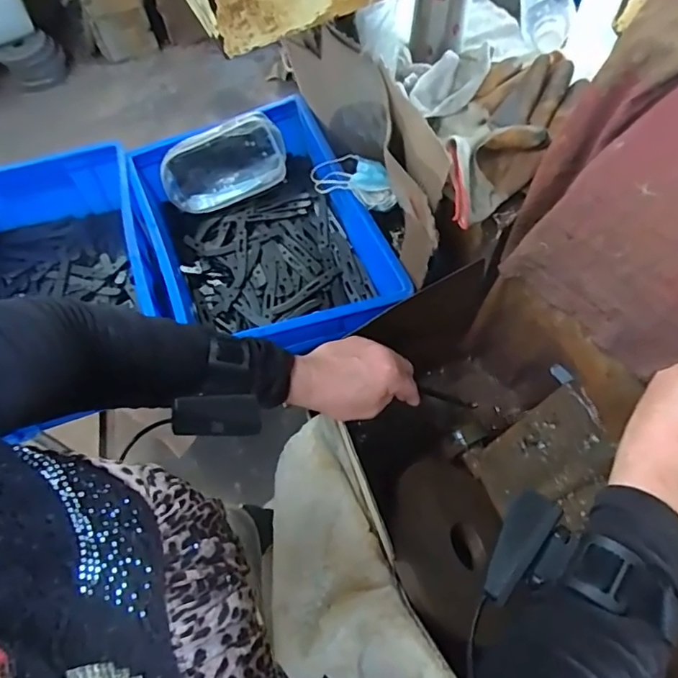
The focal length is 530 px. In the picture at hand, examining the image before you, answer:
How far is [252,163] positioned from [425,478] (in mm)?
556

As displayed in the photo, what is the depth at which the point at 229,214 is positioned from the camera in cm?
87.0

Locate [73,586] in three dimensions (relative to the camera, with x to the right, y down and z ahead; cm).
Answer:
(-12.0, 11.2, 24.2)

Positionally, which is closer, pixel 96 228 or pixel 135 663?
pixel 135 663

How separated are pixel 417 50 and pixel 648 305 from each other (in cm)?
44.4

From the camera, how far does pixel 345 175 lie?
0.766 meters

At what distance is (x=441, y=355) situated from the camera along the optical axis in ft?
2.281

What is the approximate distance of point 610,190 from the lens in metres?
0.442

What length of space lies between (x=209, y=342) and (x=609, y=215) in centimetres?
35.2

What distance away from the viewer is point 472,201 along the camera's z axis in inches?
22.64

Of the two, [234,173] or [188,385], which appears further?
[234,173]

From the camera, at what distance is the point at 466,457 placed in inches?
25.32

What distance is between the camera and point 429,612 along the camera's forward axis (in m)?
0.482

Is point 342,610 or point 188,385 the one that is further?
point 342,610

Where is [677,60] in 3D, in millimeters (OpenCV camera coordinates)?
(259, -213, 409)

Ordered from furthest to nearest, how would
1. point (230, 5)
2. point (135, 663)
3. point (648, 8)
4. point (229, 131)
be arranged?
point (229, 131)
point (230, 5)
point (648, 8)
point (135, 663)

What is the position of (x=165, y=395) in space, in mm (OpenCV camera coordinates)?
(-146, 48, 449)

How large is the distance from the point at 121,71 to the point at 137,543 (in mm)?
2194

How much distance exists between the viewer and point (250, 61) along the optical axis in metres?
1.919

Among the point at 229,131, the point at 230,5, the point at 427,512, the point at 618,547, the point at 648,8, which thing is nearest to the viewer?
the point at 618,547

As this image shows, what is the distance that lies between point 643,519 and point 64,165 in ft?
2.946

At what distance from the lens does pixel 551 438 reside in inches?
21.80

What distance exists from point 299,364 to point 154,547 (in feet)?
0.765
